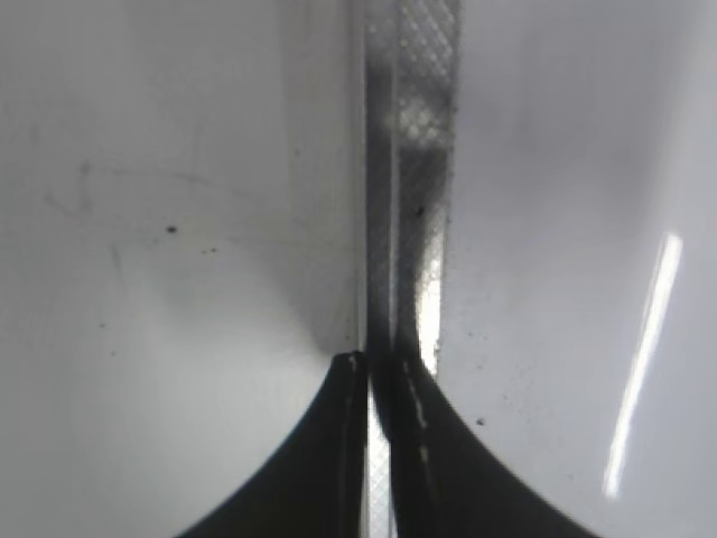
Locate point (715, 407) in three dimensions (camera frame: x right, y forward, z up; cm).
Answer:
(8.6, 13.5, -3.8)

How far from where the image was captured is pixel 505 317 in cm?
11.8

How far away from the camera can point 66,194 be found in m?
0.103

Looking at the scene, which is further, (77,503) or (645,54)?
(77,503)

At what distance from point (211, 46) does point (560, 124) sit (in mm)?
63

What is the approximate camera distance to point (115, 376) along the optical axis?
0.395 feet

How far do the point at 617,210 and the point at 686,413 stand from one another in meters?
0.061

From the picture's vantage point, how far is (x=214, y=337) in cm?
11.7

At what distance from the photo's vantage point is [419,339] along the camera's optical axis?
0.119 metres

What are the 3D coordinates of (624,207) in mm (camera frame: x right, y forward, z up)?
(52, 108, 8)

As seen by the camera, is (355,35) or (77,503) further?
(77,503)

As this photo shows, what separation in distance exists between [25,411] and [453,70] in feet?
0.375

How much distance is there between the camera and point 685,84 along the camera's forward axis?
0.101 meters

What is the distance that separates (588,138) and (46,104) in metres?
0.096

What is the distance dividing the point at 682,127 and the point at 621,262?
28mm

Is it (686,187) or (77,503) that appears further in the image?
(77,503)

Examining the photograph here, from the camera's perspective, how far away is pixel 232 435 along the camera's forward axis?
12.9cm

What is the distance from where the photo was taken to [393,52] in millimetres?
95

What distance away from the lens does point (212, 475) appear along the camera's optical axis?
0.439 feet

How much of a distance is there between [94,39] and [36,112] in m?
0.017

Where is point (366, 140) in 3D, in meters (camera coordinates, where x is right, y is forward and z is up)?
(0.002, 0.101, 0.020)
